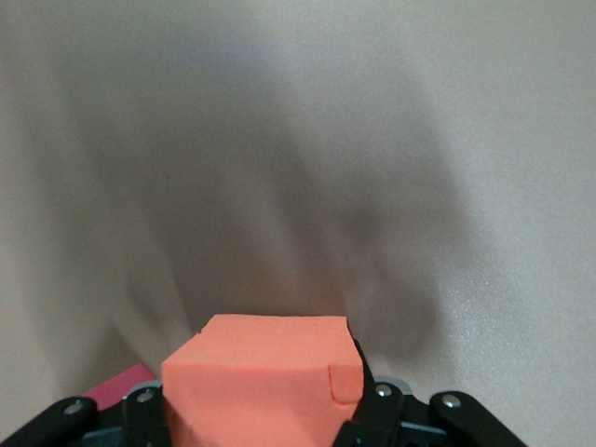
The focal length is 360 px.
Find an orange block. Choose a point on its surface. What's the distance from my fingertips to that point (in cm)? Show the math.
Where the fingertips would meet: at (276, 356), depth ≈ 16.4 cm
Orange block: at (255, 381), depth ≈ 10.4 cm
Forward = object depth − fingertip depth = 10.4 − 16.4 = -6.0 cm
Right of the fingertips ≈ -0.2 cm
Down from the fingertips ≈ -1.4 cm
Straight-line distance = √(forward² + right² + down²) = √((-6.0)² + (-0.2)² + (-1.4)²) = 6.2 cm
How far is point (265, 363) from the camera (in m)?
0.106
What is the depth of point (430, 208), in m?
0.149
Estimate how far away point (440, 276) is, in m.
0.148
